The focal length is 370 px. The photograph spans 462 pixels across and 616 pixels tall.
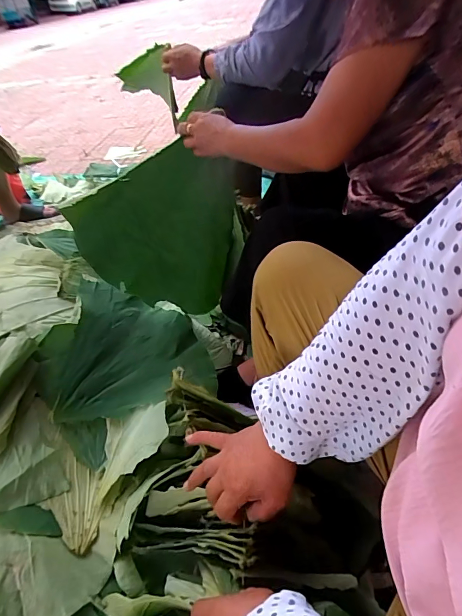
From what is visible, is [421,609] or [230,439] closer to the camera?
[421,609]

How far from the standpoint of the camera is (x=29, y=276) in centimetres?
98.5

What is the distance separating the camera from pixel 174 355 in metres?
0.921

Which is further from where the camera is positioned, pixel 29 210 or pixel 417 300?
pixel 29 210

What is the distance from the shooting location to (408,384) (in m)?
0.331

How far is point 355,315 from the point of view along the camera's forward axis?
0.347m

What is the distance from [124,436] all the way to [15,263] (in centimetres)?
58.0

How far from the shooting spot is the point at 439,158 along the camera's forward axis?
1.908 feet

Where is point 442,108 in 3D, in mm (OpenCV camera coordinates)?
(307, -291, 545)

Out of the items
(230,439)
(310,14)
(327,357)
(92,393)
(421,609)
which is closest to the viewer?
(421,609)

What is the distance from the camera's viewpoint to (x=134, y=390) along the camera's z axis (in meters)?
0.846

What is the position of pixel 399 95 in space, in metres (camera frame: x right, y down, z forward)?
(0.246, -0.311, 0.547)

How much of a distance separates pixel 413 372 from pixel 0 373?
73.0 centimetres

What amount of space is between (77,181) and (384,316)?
2.264 meters

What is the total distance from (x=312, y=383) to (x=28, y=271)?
2.929ft

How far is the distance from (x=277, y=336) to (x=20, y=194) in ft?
7.048

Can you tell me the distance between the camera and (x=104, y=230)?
85.5 cm

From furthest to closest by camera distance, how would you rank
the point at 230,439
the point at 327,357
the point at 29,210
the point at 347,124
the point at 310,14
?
the point at 29,210
the point at 310,14
the point at 347,124
the point at 230,439
the point at 327,357

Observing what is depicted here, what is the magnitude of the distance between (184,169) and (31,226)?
0.703 metres

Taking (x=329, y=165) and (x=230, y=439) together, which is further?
(x=329, y=165)

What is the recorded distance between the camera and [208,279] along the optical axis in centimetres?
99.2

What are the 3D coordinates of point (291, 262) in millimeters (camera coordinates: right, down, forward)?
(83, -62, 514)

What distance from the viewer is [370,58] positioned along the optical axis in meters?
0.509
